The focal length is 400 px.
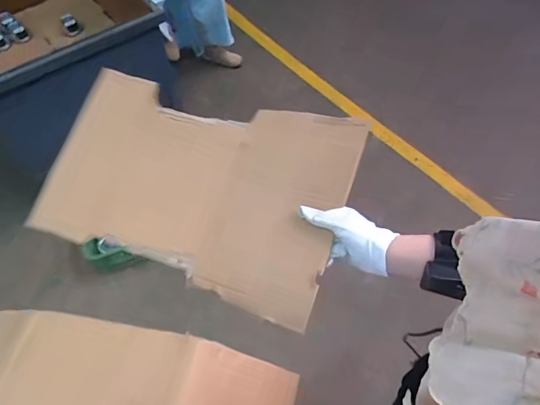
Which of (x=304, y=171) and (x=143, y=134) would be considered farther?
(x=143, y=134)

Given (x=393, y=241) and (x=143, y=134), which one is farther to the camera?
(x=143, y=134)

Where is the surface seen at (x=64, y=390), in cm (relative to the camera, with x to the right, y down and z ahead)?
(-24.3, 22.1, 47.5)

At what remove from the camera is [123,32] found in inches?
58.18

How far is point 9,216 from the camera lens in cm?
224.5

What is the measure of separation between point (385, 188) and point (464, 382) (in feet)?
4.889

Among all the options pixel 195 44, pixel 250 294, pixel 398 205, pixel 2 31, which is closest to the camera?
pixel 250 294

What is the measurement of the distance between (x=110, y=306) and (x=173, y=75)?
1064mm

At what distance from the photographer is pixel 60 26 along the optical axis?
1903 mm

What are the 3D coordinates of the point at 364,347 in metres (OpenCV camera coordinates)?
(0.307, 0.471, 1.303)

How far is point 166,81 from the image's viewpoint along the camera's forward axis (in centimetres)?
166.9

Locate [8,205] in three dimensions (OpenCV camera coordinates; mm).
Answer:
(-1442, 15, 2218)

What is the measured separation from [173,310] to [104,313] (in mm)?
504

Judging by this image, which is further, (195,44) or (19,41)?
(195,44)

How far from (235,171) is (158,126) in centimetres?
15.9

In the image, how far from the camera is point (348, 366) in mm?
1297

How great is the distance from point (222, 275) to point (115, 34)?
124.7cm

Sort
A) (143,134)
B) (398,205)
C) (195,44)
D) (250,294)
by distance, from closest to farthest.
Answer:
(250,294), (143,134), (398,205), (195,44)

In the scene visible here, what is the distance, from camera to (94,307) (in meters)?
1.804

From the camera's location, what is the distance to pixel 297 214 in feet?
1.869

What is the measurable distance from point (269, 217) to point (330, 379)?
0.905 metres

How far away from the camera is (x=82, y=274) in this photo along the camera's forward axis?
176.8 cm

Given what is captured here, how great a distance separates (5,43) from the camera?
1.875 meters
